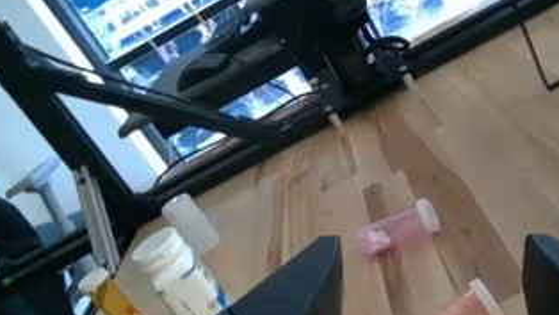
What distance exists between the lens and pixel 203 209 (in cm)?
74.1

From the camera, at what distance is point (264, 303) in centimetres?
7.8

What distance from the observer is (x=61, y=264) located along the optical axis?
855mm

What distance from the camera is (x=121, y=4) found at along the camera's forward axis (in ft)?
8.798

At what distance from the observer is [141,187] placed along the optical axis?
0.885 meters

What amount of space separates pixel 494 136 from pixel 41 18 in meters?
2.467

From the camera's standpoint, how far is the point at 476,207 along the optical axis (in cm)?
42.0

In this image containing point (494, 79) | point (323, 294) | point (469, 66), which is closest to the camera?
point (323, 294)

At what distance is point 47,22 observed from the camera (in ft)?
8.579

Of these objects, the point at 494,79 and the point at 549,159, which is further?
the point at 494,79

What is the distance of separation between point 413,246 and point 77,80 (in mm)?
495

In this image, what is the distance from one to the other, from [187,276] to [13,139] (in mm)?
2256

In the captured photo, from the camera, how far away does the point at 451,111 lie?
58.7 centimetres

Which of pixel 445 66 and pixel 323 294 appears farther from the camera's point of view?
pixel 445 66

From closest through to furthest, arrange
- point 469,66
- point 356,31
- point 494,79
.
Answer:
point 494,79, point 469,66, point 356,31

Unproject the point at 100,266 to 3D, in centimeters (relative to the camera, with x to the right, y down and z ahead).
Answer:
(-20.6, 12.9, 73.5)

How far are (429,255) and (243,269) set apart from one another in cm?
20.1

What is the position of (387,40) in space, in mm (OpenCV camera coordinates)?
(144, -155, 751)

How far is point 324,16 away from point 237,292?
1.140ft

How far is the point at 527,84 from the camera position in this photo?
0.541m

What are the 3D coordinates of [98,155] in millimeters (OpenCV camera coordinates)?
(-224, -2, 791)

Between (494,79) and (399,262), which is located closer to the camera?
(399,262)
